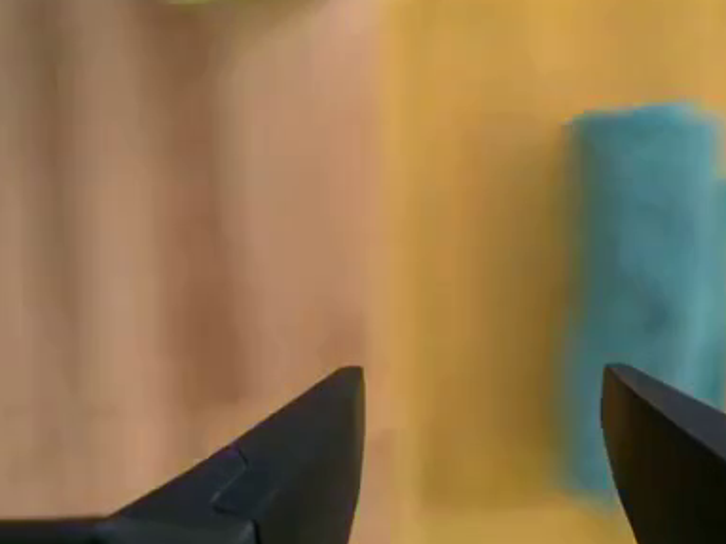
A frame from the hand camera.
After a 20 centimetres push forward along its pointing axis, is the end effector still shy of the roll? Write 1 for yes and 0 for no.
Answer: 0
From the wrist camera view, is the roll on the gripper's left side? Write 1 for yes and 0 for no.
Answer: 0
